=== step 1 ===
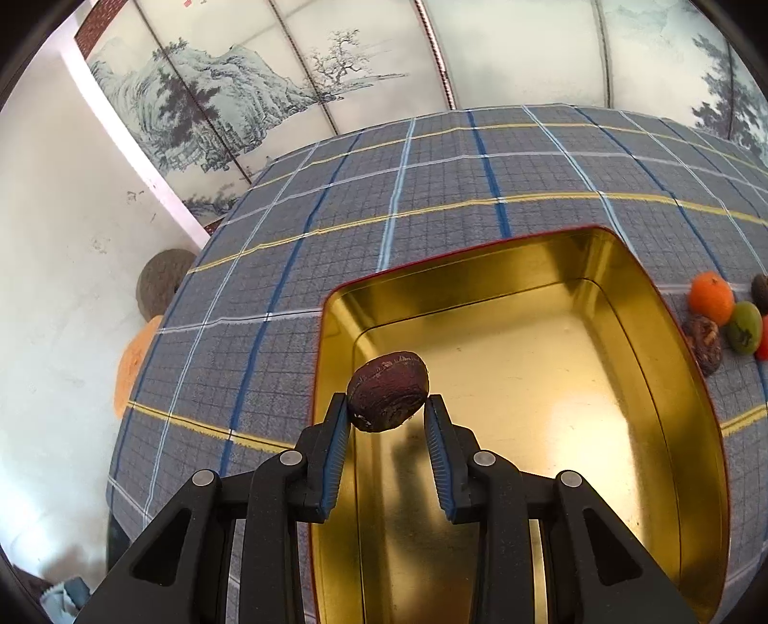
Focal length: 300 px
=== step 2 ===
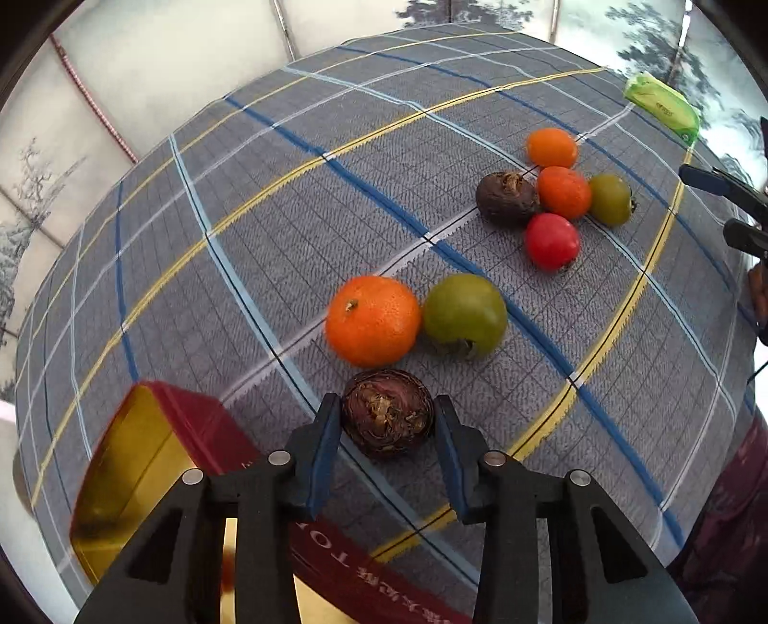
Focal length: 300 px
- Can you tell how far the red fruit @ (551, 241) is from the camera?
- Close to 0.125 m.
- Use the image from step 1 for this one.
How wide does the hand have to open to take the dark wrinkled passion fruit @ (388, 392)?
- Around 0.032 m across.
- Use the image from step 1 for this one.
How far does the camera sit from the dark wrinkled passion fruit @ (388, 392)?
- I'd say 0.104 m.
